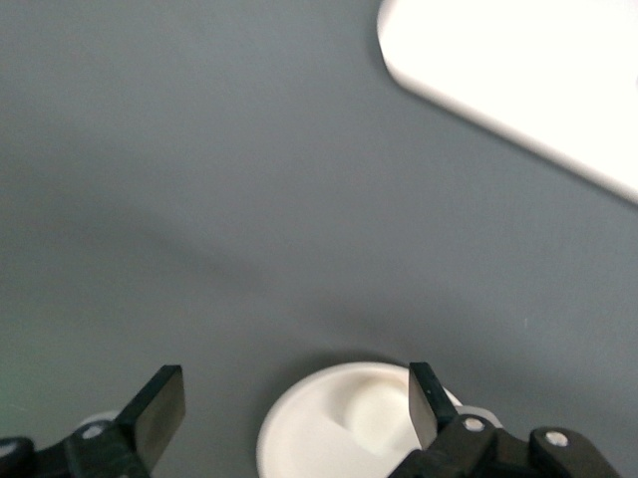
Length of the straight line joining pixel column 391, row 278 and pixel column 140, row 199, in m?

about 0.230 metres

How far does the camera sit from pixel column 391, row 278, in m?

about 0.336 metres

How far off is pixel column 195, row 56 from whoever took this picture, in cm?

about 30.9 centimetres

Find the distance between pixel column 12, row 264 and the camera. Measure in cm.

about 35.8 centimetres

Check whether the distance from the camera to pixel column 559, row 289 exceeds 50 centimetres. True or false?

false

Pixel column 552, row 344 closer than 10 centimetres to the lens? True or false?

false

